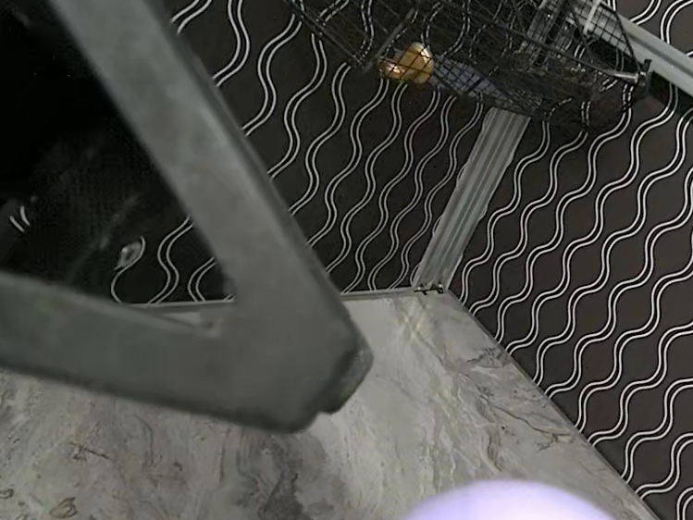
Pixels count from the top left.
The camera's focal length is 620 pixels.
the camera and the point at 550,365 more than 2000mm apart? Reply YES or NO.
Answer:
NO
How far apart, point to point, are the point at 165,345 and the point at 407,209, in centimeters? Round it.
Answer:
77cm
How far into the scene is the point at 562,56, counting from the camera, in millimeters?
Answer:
695mm
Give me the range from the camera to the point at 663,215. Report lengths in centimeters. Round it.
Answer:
66cm
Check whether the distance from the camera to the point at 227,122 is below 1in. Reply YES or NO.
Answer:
NO
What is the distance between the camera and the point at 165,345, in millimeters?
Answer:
78mm
